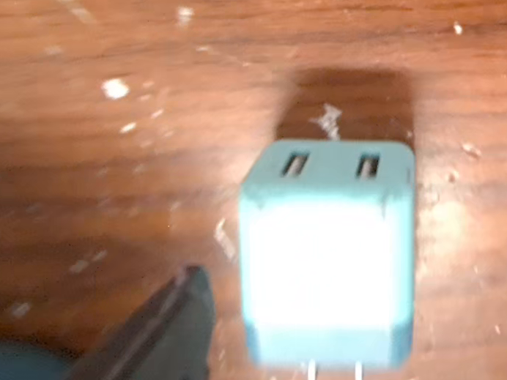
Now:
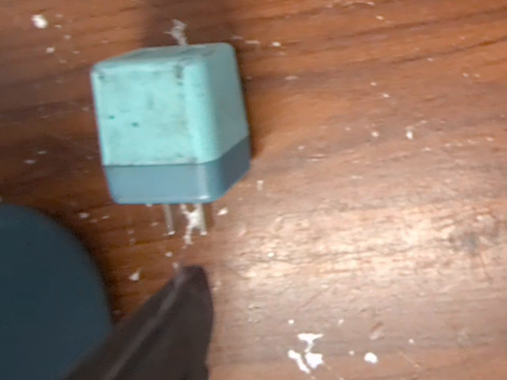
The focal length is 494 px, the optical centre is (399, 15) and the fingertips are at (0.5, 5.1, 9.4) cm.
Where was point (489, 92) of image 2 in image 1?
out of view
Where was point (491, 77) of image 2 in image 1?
out of view
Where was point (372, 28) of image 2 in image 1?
out of view
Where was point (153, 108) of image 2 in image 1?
[336, 252]
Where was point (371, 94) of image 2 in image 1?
out of view
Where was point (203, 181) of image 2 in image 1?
[387, 346]
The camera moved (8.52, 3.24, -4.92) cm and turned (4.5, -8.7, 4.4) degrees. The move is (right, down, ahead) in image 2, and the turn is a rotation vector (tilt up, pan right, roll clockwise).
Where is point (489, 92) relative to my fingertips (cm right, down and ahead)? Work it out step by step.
In image 1: out of view, so can't triangulate
Depth ≈ 16.8 cm
Right of the camera ≈ 3.1 cm
Down from the camera ≈ 2.4 cm
Offset = (right, down, depth) - fingertips = (3.1, 2.4, 16.8) - (0.5, 5.1, 9.4) = (2.6, -2.7, 7.4) cm
Between the fingers? no
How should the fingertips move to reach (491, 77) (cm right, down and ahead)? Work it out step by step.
In image 1: out of view, so can't triangulate
Depth ≈ 16.7 cm
Right of the camera ≈ 3.1 cm
Down from the camera ≈ 1.9 cm
Offset = (right, down, depth) - fingertips = (3.1, 1.9, 16.7) - (0.5, 5.1, 9.4) = (2.6, -3.2, 7.3) cm
Between the fingers? no
